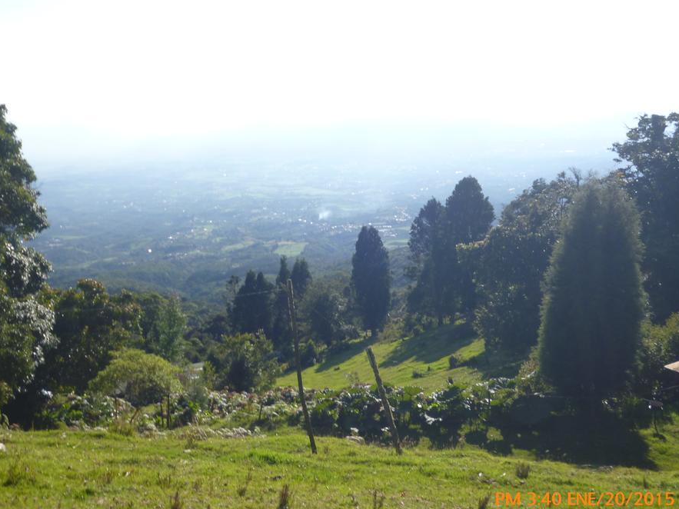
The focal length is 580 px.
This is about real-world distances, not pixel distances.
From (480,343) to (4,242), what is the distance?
1069 inches

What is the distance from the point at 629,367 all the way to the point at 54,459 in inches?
603

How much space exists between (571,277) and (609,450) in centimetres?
514

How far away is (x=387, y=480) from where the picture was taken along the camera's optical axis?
1007cm

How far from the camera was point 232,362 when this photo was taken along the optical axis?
27.6 meters

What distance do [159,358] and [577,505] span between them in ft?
42.2

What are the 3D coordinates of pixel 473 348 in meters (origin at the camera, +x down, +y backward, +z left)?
(5.47, -33.54, -7.75)

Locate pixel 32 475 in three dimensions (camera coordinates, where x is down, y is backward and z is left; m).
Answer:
(3.15, -8.13, 4.37)

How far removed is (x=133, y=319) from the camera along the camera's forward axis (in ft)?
71.8

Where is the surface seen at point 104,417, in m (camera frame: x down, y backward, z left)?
(4.47, -15.71, 6.44)

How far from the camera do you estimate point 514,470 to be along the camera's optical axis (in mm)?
11266

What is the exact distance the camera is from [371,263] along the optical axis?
4882 centimetres

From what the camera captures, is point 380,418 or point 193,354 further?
point 193,354

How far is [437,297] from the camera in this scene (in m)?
43.4

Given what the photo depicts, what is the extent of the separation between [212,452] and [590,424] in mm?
10609

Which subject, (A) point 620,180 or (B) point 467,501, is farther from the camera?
(A) point 620,180

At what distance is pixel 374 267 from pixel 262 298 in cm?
1025

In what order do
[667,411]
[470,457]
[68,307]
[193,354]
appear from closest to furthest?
1. [470,457]
2. [667,411]
3. [68,307]
4. [193,354]

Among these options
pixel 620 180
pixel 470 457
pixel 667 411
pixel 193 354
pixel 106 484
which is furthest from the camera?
pixel 193 354

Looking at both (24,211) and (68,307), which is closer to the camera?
(24,211)

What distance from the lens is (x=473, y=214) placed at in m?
43.3

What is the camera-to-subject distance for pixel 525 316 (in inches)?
1117

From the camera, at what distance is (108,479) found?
8516mm
